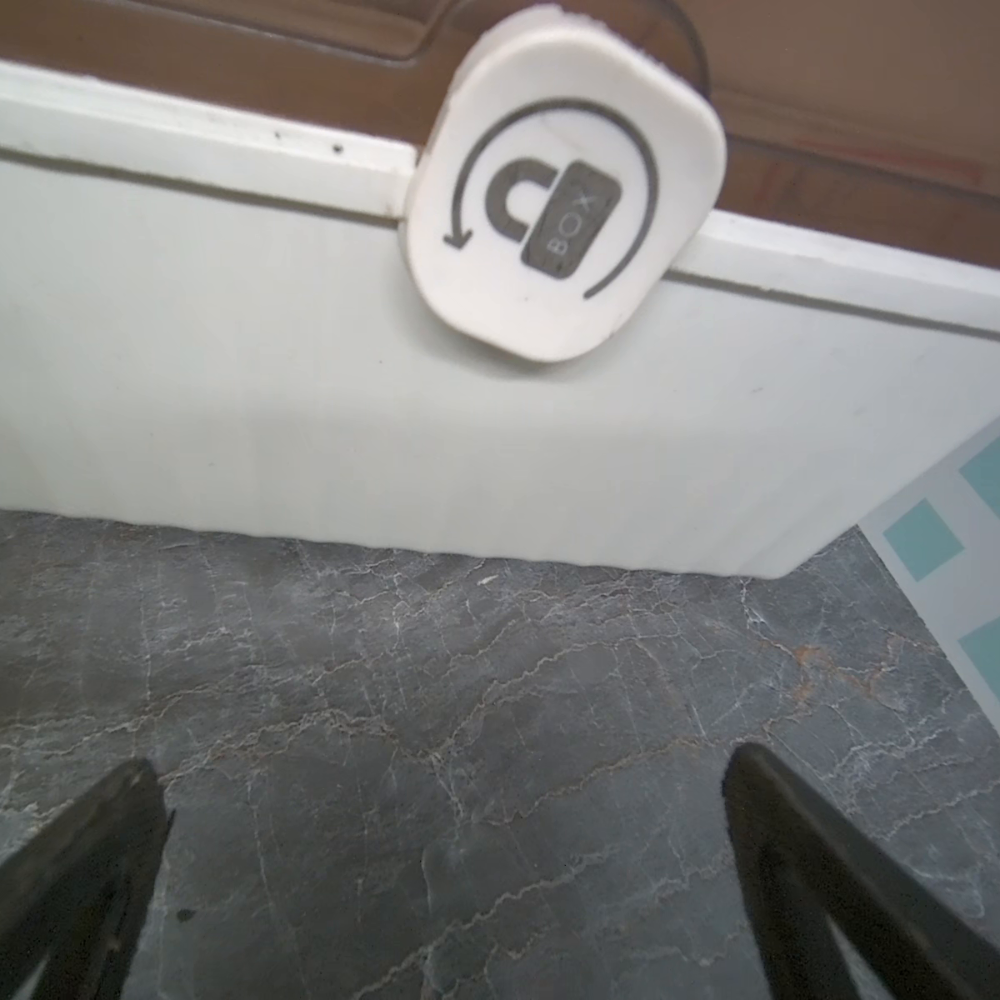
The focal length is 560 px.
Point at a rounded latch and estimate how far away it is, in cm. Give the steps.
Pixel: (563, 191)
Opposite edges: (439, 116), (665, 269)
Span in the image = √((665 − 439)² + (269 − 116)²) = 273 px
Real span ≈ 5.2 cm
Distance from the camera = focal length × real span / span in the image = 560 × 5.2 / 273 = 10.7 cm
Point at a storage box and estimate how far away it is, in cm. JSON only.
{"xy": [251, 388], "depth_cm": 14.6}
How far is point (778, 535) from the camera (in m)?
0.209
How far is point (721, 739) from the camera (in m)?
0.191
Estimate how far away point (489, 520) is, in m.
0.195
